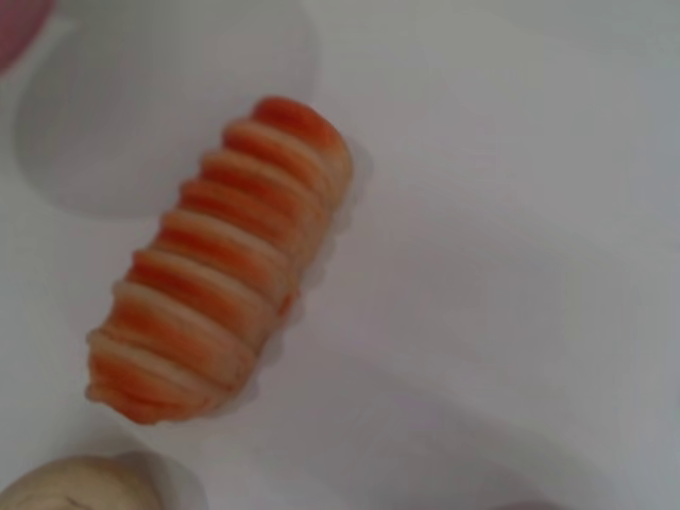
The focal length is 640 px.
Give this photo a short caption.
Ridged item on white surface
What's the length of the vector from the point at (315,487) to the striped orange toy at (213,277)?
3.5 inches.
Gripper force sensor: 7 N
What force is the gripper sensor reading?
The gripper force sensor reads 7 N.
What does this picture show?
A ridged orange and cream object, which looks like a toy bread roll, lies on a white surface with parts of other rounded objects at the edges.
